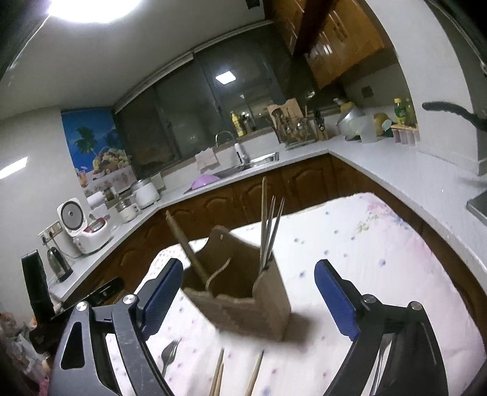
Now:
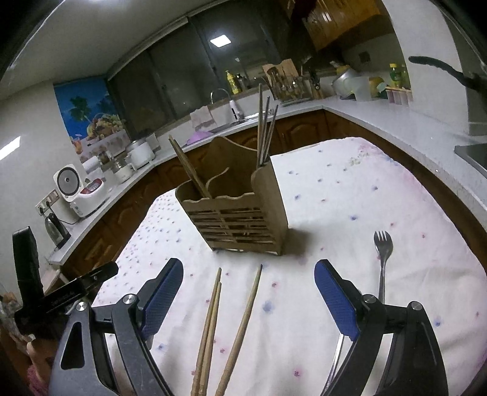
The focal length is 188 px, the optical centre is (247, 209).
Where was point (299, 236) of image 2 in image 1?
[302, 323]
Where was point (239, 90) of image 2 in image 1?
[244, 132]
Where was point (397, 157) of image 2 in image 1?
[406, 217]
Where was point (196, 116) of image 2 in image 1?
[201, 158]
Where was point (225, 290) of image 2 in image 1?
[227, 371]
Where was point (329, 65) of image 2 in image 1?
[332, 103]
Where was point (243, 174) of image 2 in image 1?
[245, 264]
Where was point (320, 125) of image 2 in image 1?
[325, 170]
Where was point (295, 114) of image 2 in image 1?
[300, 160]
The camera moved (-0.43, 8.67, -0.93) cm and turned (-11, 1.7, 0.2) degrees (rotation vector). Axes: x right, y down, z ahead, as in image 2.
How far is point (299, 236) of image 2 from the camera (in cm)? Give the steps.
Same point in image 1: (302, 323)
Lens distortion: too large to triangulate
Depth by eye ≈ 29.7 cm
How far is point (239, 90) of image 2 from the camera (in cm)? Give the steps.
Same point in image 1: (244, 132)
Lens distortion: too large to triangulate
Depth by eye ≈ 151.7 cm
